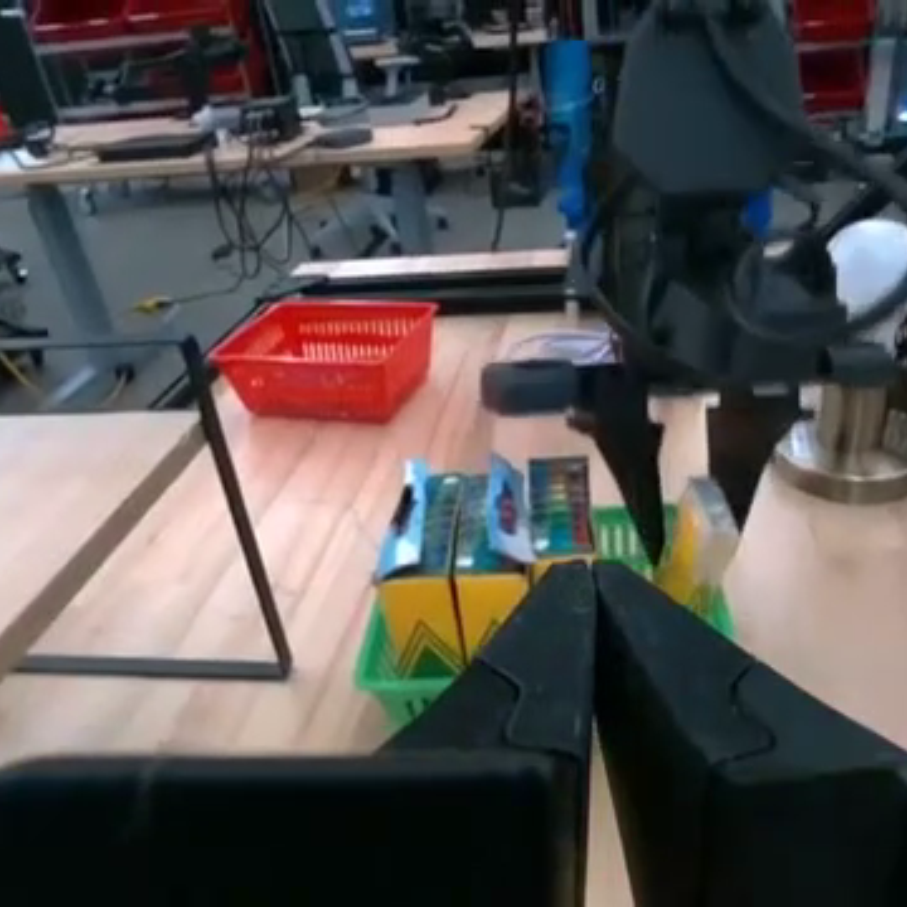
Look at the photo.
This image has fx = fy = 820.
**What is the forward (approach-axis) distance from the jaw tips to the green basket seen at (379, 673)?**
about 18.8 centimetres

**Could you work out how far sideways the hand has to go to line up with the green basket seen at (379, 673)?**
6.8 centimetres to the left

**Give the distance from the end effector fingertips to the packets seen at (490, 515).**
about 21.6 centimetres

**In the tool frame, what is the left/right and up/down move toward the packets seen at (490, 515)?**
2.2 centimetres to the left; 7.5 centimetres down

